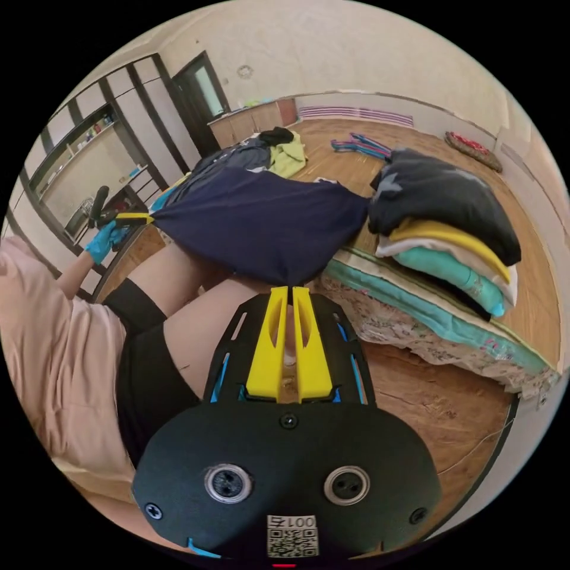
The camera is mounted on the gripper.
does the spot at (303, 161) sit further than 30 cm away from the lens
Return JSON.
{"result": true}
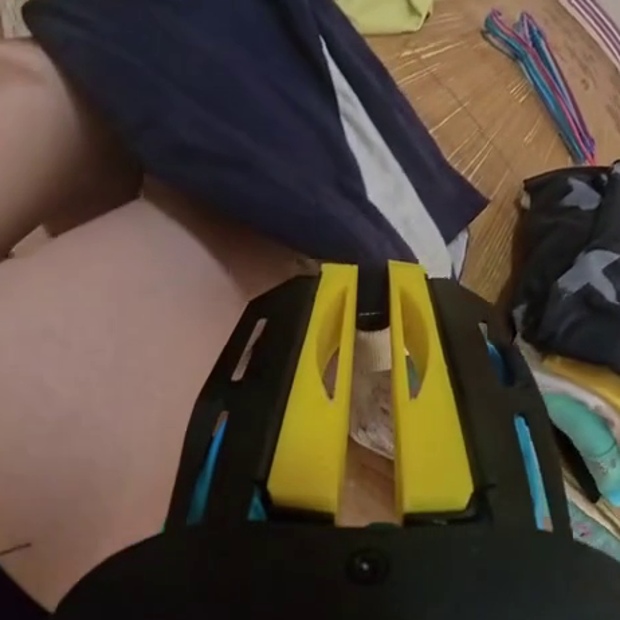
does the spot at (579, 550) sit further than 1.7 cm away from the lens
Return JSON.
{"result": true}
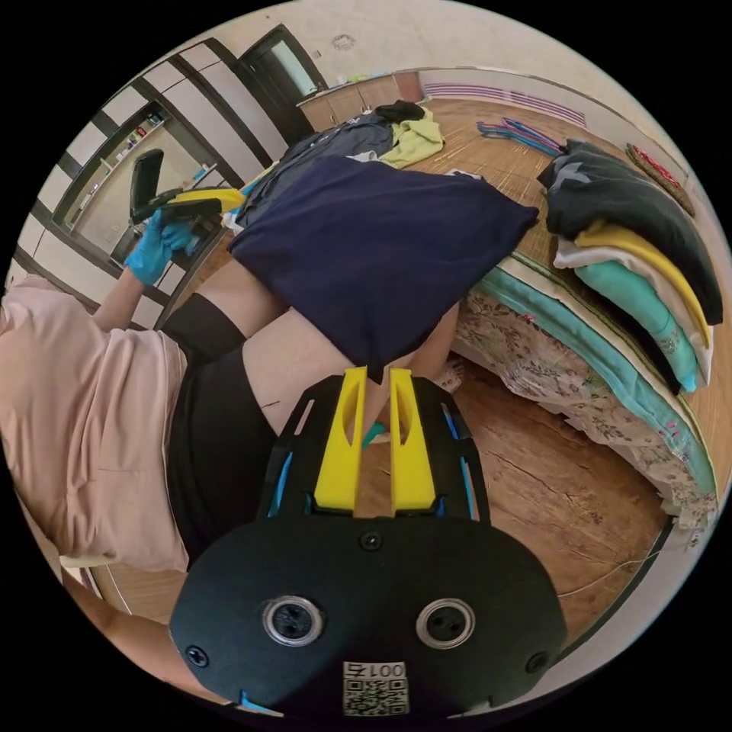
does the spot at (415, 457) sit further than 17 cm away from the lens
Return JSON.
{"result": false}
